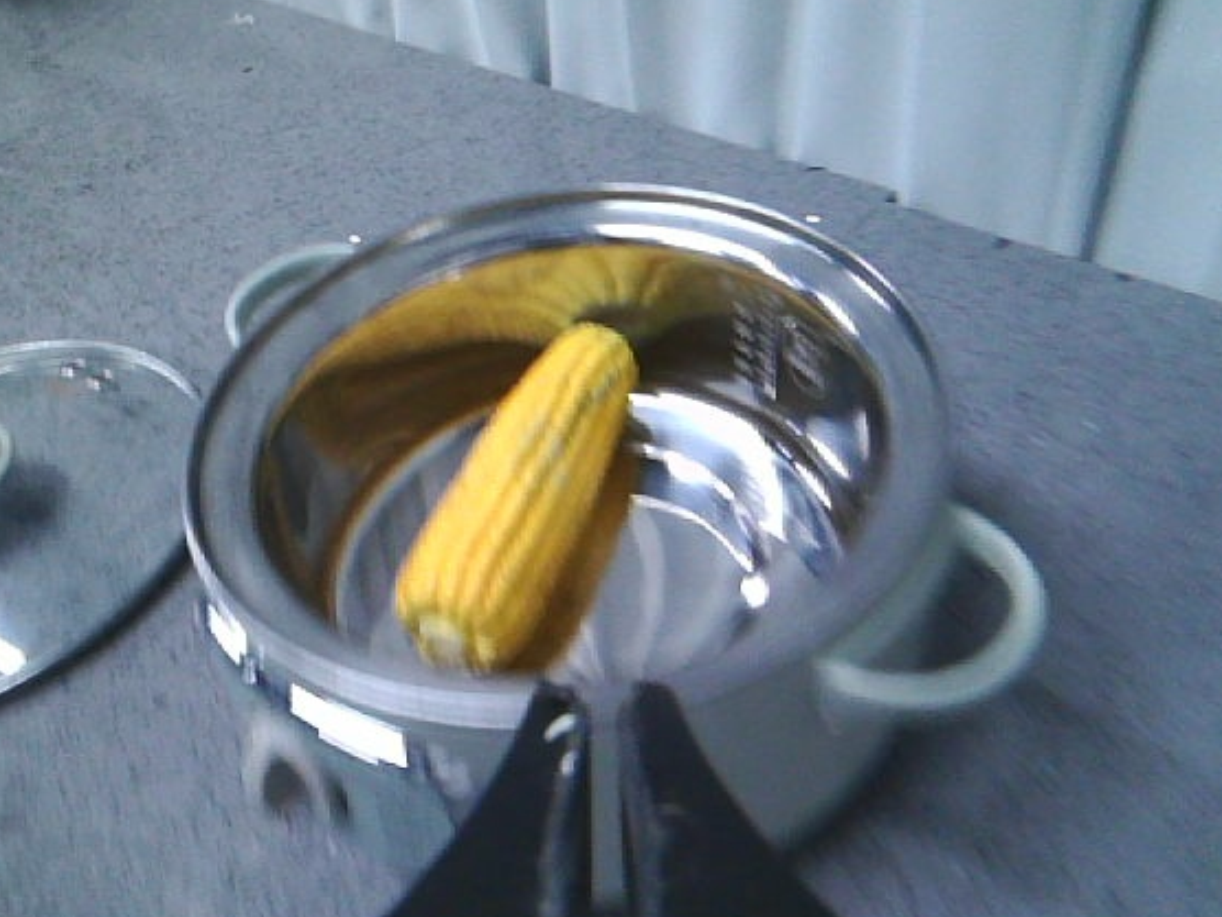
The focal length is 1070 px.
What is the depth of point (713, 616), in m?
0.404
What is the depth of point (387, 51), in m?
0.824
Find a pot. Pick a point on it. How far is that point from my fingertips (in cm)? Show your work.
Where the fingertips would meet: pixel (601, 762), depth ≈ 11.7 cm
Pot: pixel (765, 570), depth ≈ 40.8 cm
Ahead = object depth - fingertip depth = 40.8 - 11.7 = 29.1 cm
Right of the fingertips ≈ 6.4 cm
Down from the fingertips ≈ 0.6 cm
Straight-line distance = √(ahead² + right² + down²) = √(29.1² + 6.4² + 0.6²) = 29.8 cm
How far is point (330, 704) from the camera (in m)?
0.280
